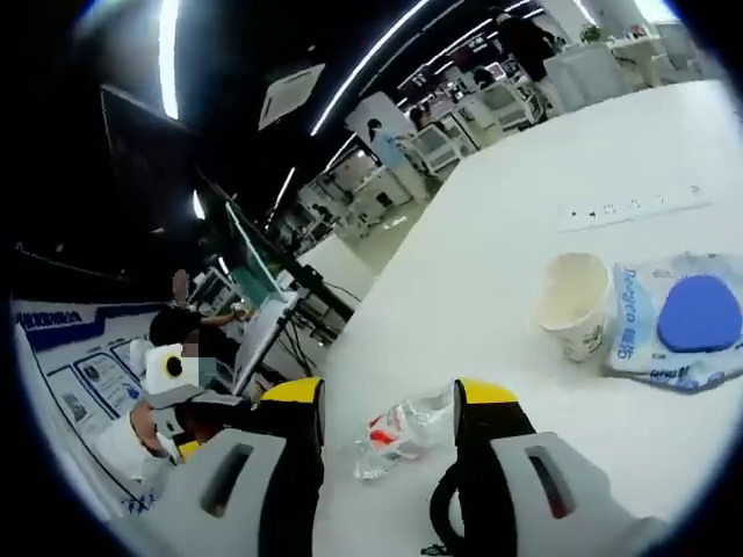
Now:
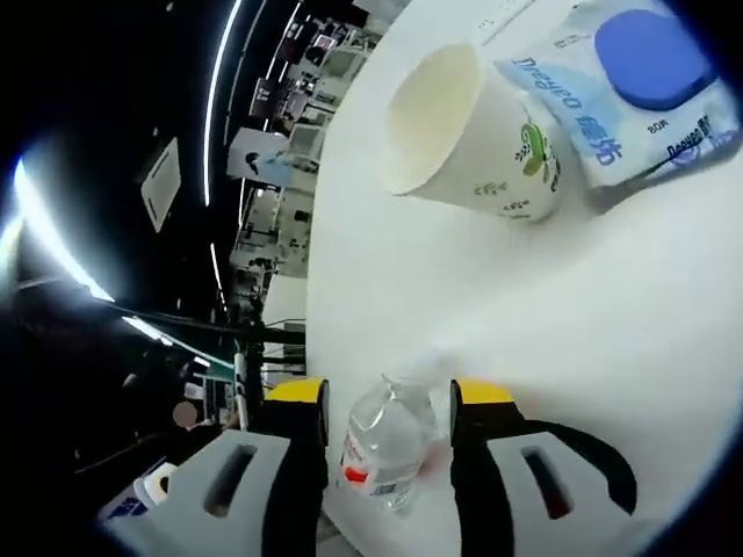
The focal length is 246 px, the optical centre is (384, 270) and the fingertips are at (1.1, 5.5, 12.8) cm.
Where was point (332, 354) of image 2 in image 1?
[367, 346]
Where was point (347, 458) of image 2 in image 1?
[383, 424]
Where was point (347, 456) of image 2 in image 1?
[384, 422]
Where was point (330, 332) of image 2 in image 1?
[375, 327]
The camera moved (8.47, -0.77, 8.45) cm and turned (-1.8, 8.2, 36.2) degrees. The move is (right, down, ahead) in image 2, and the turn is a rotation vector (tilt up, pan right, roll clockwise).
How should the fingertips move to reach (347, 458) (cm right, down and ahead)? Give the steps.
Match in image 1: (383, 424)
Lens distortion: too large to triangulate
Depth by eye: about 13.5 cm
Right of the camera: about -2.6 cm
Down from the camera: about 13.4 cm
From the fingertips = (right, down, depth) - fingertips = (-2.6, 13.4, 13.5) - (1.1, 5.5, 12.8) = (-3.7, 7.9, 0.7) cm
If I closed now, would that point be between the fingertips? no
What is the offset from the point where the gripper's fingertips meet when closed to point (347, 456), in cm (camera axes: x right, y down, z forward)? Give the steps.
Match in image 1: (384, 422)
Lens distortion: too large to triangulate
Depth by eye: about 13.6 cm
Right of the camera: about -2.6 cm
Down from the camera: about 13.3 cm
From the fingertips = (right, down, depth) - fingertips = (-2.6, 13.3, 13.6) - (1.1, 5.5, 12.8) = (-3.7, 7.8, 0.8) cm
If I closed now, would that point be between the fingertips? no
